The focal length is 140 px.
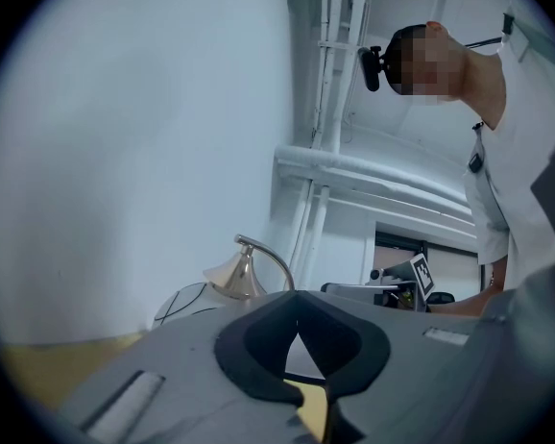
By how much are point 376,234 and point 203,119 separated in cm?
183.7

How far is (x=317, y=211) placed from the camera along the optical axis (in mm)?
1309

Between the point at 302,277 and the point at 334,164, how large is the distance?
3.101 feet

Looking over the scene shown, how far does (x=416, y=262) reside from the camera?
15.9 centimetres

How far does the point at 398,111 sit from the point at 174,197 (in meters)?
2.652

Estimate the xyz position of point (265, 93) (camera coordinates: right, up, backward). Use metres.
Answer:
(-0.096, 0.842, -0.757)

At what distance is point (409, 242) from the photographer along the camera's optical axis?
4.542ft

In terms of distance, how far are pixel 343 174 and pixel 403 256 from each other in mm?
1335

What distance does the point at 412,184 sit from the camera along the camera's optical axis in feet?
2.990

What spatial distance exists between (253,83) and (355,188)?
3.767 feet

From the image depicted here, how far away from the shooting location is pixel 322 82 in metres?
1.012

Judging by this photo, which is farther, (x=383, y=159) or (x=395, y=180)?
(x=383, y=159)

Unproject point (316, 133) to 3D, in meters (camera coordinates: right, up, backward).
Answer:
(0.433, 1.019, -1.447)

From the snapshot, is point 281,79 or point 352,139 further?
point 352,139

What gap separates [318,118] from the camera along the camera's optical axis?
53.52 inches

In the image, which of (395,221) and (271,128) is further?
(395,221)

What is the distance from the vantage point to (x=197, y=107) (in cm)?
37.5

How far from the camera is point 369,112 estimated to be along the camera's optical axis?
4.898ft

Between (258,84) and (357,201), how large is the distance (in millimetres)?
1354

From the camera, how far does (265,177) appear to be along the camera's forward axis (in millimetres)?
1133

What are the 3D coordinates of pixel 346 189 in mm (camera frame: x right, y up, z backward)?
(696, 325, -1350)
